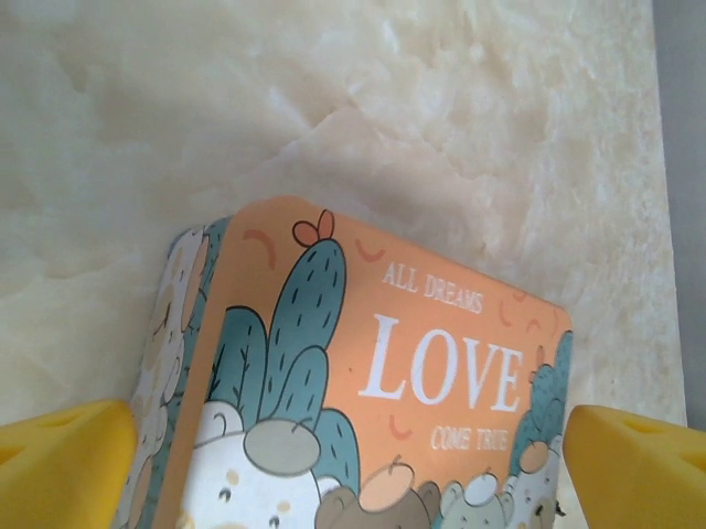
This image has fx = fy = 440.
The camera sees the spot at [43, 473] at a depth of 6.7 centimeters.
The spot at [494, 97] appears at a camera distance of 29.7 centimeters.
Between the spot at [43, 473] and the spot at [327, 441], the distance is 6.8 centimeters.
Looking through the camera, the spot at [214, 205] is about 17.6 centimeters away.
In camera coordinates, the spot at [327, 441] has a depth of 11.9 centimeters.
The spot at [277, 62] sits 19.4 centimeters from the camera.
